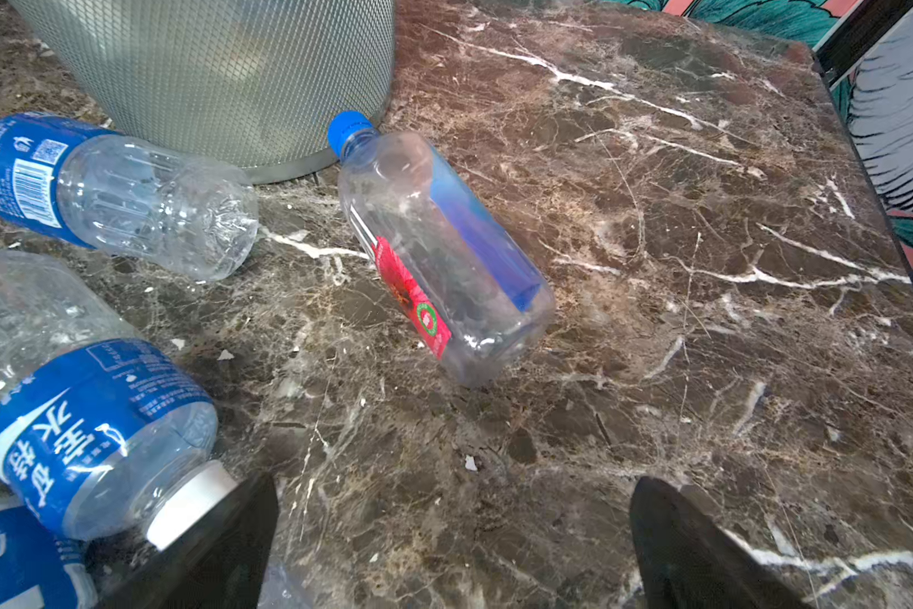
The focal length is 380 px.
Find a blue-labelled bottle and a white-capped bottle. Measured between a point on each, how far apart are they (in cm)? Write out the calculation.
Blue-labelled bottle: pixel (472, 292), depth: about 17.9 cm
White-capped bottle: pixel (93, 425), depth: about 13.9 cm
Offset across the image: about 14.9 cm
Depth offset = 17.9 - 13.9 = 4.0 cm
Total distance = sqrt(offset across the image^2 + depth offset^2) = sqrt(14.9^2 + 4.0^2) = 15.4 cm
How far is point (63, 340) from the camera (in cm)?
15.6
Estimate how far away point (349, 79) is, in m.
0.251
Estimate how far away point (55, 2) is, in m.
0.163
